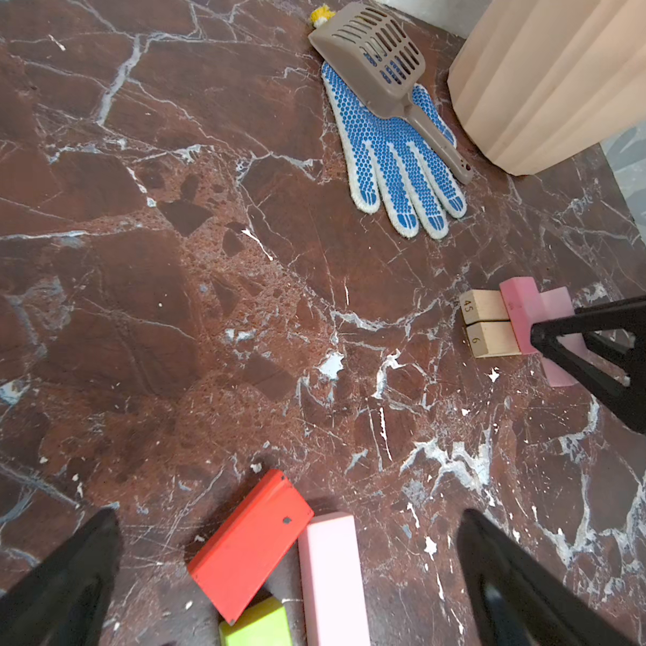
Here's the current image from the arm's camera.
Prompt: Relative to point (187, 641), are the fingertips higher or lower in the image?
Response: Higher.

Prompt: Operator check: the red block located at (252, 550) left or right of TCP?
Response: Left.

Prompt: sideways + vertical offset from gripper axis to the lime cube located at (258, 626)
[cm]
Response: Left by 1.3 centimeters, then down by 10.4 centimeters.

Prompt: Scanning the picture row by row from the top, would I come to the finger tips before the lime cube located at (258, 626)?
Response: Yes.

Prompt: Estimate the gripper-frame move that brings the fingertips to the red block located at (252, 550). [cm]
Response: Left by 1.6 centimeters, then down by 8.3 centimeters, then forward by 4.9 centimeters.

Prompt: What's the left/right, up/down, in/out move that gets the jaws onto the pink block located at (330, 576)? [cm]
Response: Right by 2.3 centimeters, then down by 10.5 centimeters, then forward by 5.0 centimeters.

